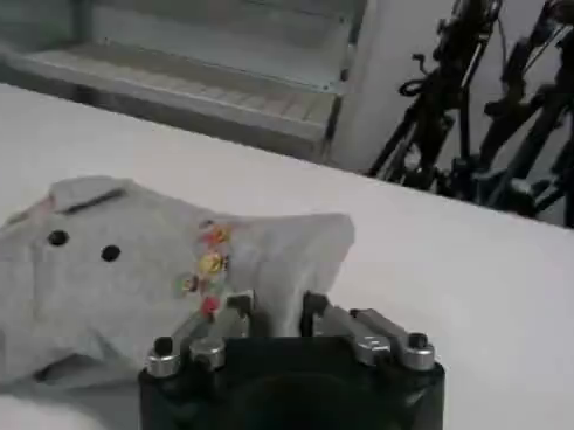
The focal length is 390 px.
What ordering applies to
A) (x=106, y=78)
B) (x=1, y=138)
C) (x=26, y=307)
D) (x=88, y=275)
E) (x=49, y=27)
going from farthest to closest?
(x=49, y=27)
(x=106, y=78)
(x=1, y=138)
(x=88, y=275)
(x=26, y=307)

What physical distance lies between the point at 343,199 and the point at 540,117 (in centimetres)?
75.2

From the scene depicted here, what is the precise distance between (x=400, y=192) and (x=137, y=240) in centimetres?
36.5

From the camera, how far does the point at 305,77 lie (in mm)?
1251

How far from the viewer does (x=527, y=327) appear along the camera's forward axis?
349mm

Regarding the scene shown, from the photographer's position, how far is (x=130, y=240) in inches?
12.88

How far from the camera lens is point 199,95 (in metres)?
1.012

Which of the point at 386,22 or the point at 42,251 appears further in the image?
the point at 386,22

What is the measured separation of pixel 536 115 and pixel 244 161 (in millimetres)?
831

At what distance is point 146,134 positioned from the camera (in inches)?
22.26

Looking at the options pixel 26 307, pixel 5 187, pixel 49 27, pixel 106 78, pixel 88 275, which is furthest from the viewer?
pixel 49 27

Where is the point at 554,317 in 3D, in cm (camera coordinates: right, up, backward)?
(25.1, -9.6, -37.0)

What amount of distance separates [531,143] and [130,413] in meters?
1.074

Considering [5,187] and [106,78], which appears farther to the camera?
[106,78]

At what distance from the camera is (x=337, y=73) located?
48.02 inches

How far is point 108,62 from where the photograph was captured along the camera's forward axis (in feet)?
3.738

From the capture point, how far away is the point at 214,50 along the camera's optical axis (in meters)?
1.280

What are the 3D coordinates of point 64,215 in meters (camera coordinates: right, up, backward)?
(-0.203, -0.001, -0.343)

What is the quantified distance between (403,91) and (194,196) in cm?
91.5

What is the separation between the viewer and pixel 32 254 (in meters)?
0.297

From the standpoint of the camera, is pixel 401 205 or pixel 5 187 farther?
pixel 401 205

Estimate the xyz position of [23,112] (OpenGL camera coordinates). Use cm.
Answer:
(-39.2, 15.2, -55.7)

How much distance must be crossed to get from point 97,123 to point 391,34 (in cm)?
101.4
